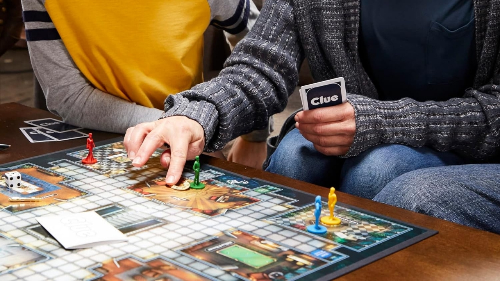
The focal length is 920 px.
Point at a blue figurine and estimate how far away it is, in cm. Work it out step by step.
Position in the image: (317, 214)
Opposite edges: (316, 233), (318, 195)
Span in the image = sqrt((318 - 316)**2 + (233 - 195)**2) = 38 px
True span ~ 4.4 cm
Depth = focal length * true span / span in the image = 920 * 4.4 / 38 = 106.5 cm
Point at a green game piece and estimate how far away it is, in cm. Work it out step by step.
Position in the image: (196, 176)
Opposite edges: (196, 156), (197, 189)
Span in the image = sqrt((197 - 196)**2 + (189 - 156)**2) = 33 px
True span ~ 4.2 cm
Depth = focal length * true span / span in the image = 920 * 4.2 / 33 = 117.1 cm
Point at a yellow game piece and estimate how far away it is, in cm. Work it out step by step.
Position in the image: (331, 207)
Opposite edges: (330, 225), (333, 187)
Span in the image = sqrt((333 - 330)**2 + (225 - 187)**2) = 38 px
True span ~ 4.3 cm
Depth = focal length * true span / span in the image = 920 * 4.3 / 38 = 104.1 cm
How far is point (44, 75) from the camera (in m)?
1.531
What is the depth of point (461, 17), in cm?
136.6
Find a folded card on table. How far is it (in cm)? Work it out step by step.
Position in the image: (81, 230)
Opposite edges: (36, 219), (127, 237)
Span in the image = sqrt((127 - 36)**2 + (237 - 219)**2) = 93 px
True span ~ 10.3 cm
Depth = focal length * true span / span in the image = 920 * 10.3 / 93 = 101.9 cm
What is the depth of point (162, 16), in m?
1.538
